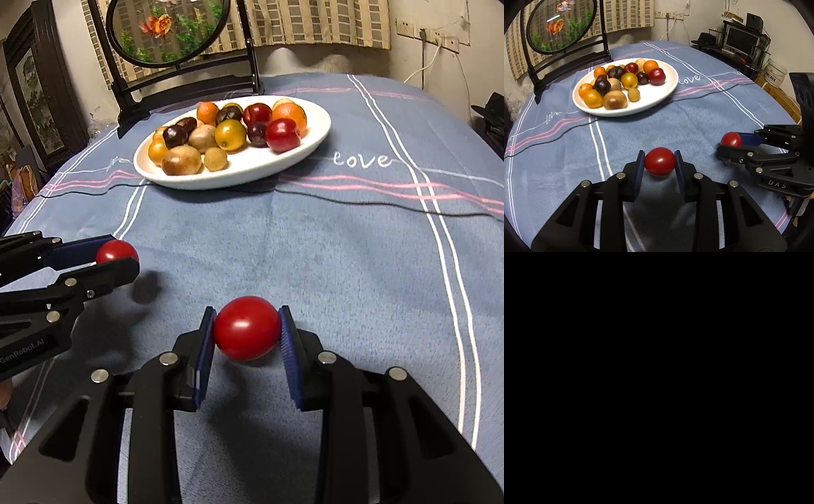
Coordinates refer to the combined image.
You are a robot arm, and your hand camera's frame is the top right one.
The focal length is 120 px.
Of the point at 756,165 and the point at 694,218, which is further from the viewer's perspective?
the point at 694,218

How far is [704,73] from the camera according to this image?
0.32 m

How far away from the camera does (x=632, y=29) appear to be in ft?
2.71

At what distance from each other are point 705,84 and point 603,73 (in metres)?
0.27

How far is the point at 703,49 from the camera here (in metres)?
1.07

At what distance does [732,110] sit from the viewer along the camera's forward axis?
227 millimetres

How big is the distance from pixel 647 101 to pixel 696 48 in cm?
130.7

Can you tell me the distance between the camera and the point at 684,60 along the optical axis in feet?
1.24

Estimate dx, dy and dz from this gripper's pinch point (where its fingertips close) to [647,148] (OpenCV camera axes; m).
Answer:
(-0.016, 0.003, 0.042)

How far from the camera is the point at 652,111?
0.715 feet

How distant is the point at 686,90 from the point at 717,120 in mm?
104

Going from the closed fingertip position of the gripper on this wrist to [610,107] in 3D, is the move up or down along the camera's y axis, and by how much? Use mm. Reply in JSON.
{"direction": "up", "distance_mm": 62}

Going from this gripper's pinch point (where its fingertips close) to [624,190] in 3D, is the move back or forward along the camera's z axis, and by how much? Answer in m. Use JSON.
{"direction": "back", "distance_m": 0.064}

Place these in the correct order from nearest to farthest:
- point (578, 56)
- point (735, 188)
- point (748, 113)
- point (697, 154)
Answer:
point (735, 188)
point (697, 154)
point (748, 113)
point (578, 56)

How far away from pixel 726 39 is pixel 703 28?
1.070 feet

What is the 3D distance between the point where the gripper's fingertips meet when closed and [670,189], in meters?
0.05

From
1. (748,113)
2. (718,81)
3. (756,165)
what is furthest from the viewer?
(718,81)

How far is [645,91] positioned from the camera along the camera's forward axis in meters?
0.26

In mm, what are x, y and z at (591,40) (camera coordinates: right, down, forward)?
(-580, -711, 720)

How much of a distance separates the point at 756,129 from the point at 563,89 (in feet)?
1.76

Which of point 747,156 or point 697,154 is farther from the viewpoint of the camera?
point 697,154

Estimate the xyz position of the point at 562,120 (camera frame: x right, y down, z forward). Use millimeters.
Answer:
(-199, -5, 188)

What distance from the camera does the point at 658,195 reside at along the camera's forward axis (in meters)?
0.13

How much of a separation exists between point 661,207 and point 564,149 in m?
0.18

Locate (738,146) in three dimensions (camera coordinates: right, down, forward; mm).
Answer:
(102, 30, 126)

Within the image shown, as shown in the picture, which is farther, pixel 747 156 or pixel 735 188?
pixel 747 156

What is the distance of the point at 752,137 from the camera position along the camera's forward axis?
12.6cm
